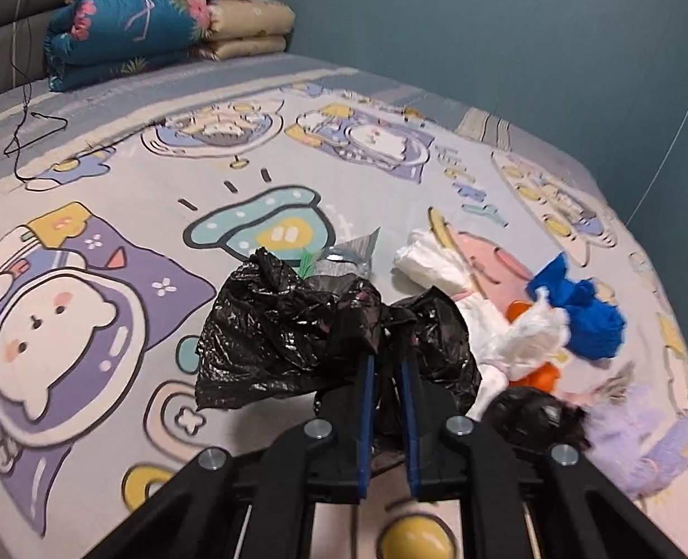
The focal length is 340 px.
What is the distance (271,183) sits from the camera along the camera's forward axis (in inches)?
15.92

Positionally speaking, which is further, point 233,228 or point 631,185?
point 631,185

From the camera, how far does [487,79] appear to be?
1.297m

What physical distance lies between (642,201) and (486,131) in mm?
953

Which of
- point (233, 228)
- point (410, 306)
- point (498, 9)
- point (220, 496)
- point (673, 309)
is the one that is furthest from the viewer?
point (498, 9)

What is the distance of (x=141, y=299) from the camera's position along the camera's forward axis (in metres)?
0.236

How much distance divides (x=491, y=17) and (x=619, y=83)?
2.185ft

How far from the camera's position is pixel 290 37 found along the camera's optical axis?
5.293 feet

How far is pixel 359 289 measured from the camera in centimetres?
12.9

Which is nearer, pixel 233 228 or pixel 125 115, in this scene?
pixel 233 228

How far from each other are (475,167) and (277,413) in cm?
56.2

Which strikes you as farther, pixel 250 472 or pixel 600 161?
pixel 600 161

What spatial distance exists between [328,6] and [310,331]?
1975 millimetres

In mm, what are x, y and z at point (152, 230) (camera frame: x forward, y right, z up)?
(301, -193, 47)

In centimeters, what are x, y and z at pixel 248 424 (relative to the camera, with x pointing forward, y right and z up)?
(18.6, -5.9, -8.6)

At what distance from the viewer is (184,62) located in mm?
1126

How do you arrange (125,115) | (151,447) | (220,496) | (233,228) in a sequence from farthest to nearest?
(125,115), (233,228), (151,447), (220,496)

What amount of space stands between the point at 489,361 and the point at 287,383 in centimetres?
15.5

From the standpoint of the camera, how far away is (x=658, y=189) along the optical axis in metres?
1.025

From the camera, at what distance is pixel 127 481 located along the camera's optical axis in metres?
0.135

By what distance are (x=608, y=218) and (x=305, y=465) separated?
0.753 metres

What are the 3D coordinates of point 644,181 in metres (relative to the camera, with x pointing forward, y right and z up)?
(1.118, 1.428, 0.479)

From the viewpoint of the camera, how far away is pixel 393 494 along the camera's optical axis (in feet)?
0.545
